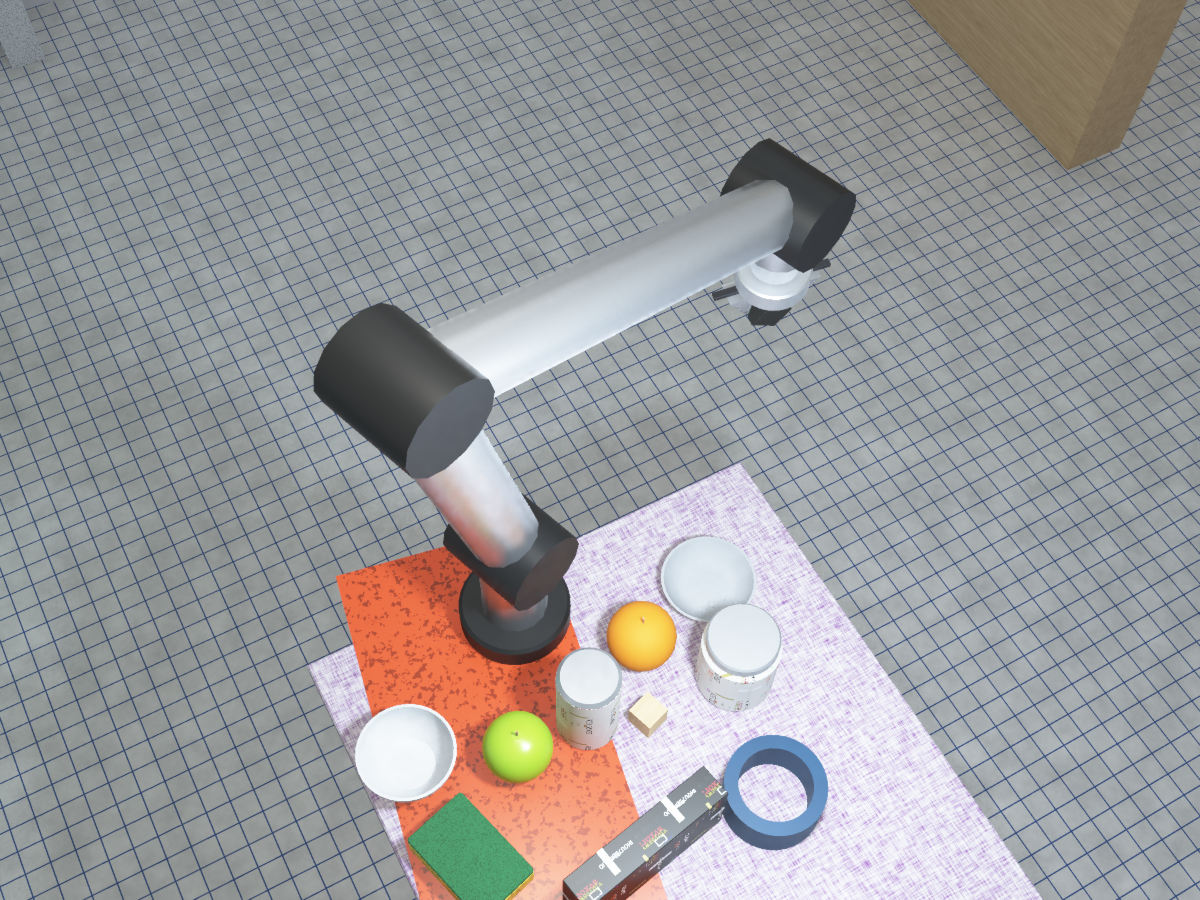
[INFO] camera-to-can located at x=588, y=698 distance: 4.7 feet
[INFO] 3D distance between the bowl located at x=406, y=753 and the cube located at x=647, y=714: 0.8 feet
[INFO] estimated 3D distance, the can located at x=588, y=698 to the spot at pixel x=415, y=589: 0.9 feet
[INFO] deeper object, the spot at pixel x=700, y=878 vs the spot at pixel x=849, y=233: the spot at pixel x=849, y=233
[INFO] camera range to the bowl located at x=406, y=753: 5.0 feet
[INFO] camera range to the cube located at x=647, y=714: 5.0 feet
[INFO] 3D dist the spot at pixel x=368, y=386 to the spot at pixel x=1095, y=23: 7.4 feet
